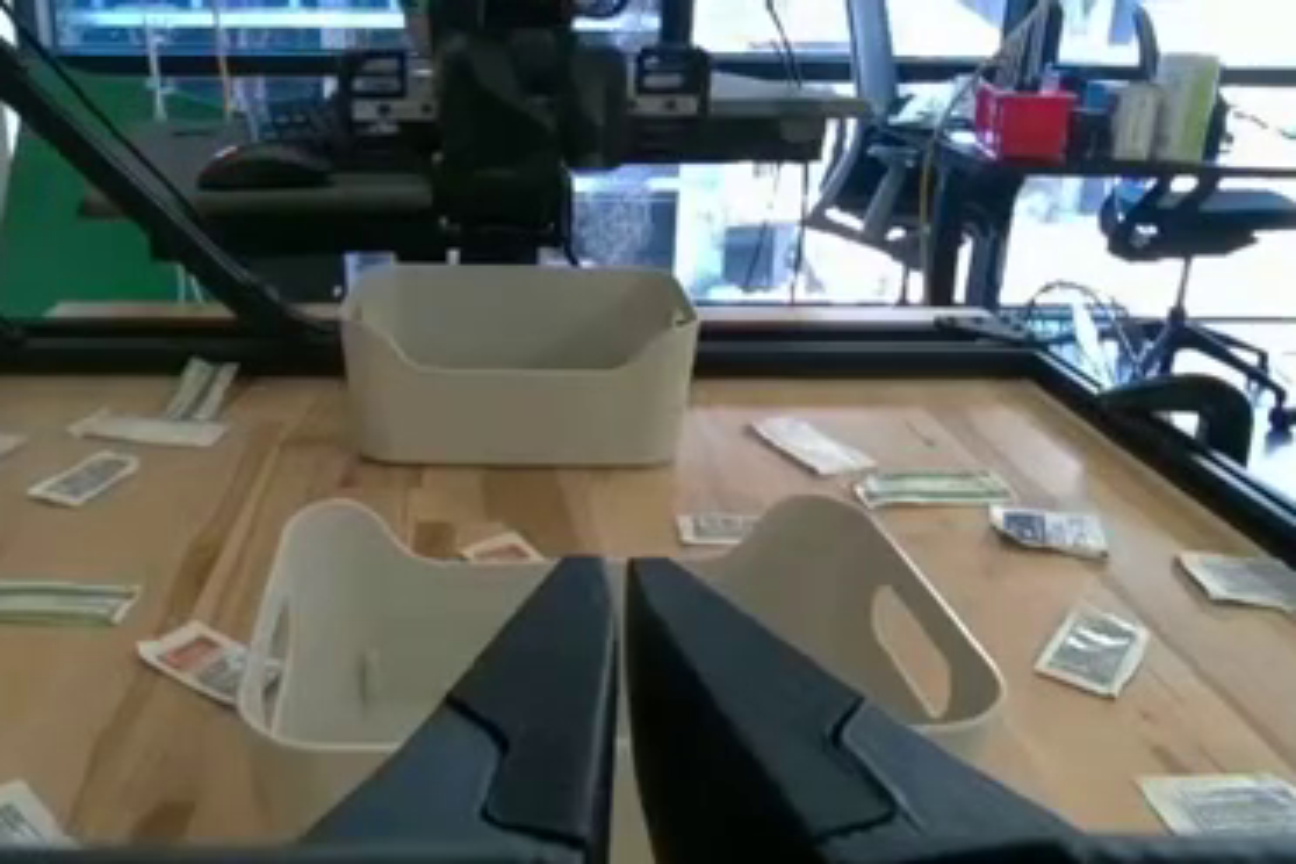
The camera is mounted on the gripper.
The white tray seen at x=513, y=398 is approximately 183 millimeters in width.
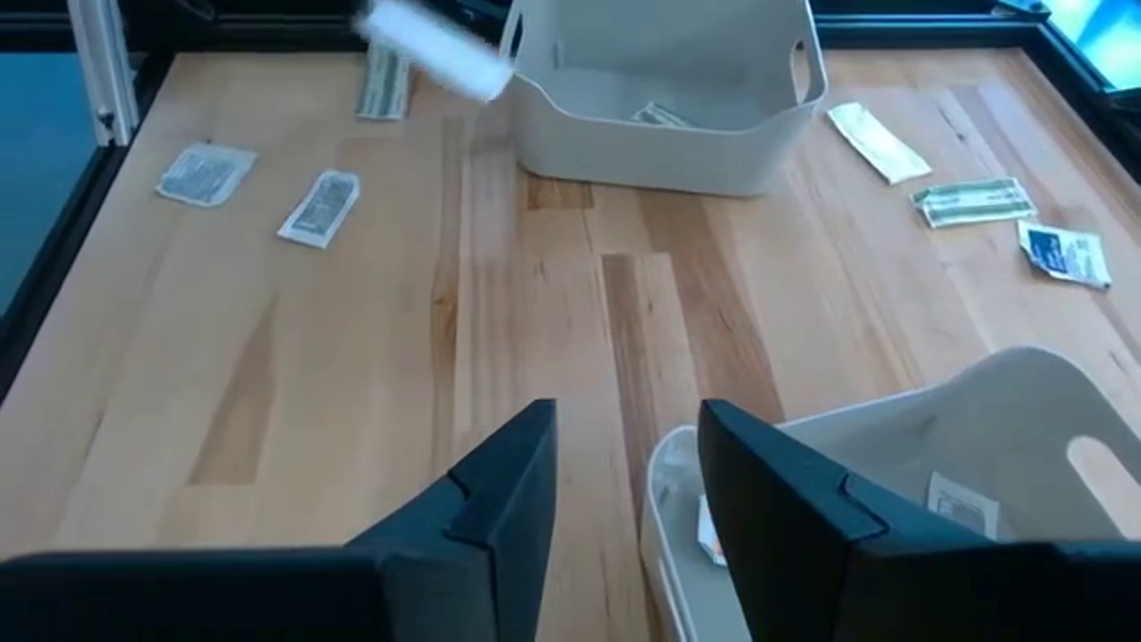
The small packet seen at x=1063, y=252 is approximately 52 millimeters in width.
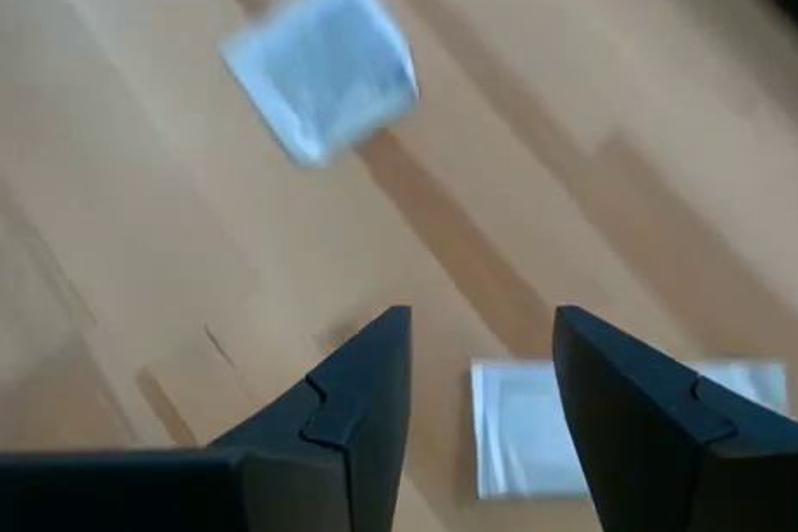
The small square sachet seen at x=321, y=61 is approximately 53 millimeters in width.
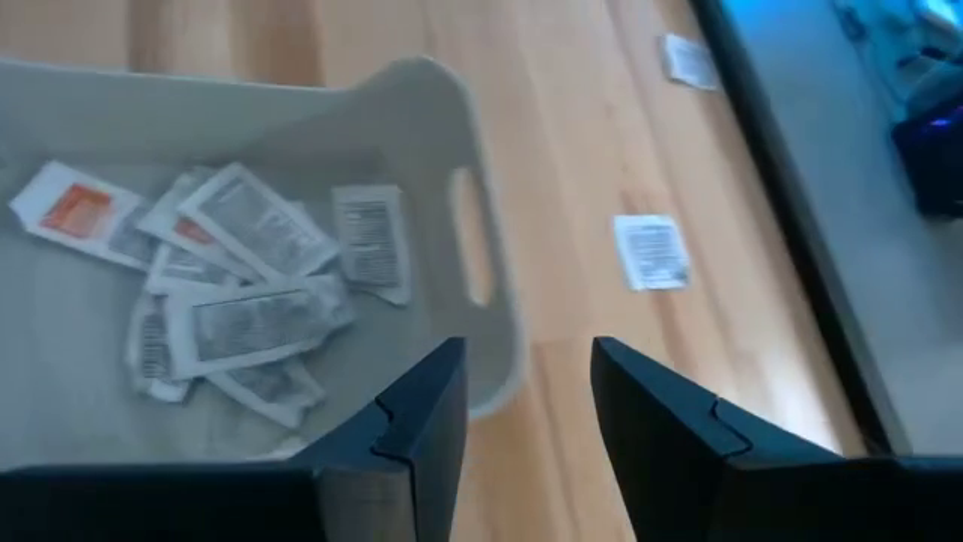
The white wrapper seen at x=75, y=210 is approximately 30 millimeters in width.
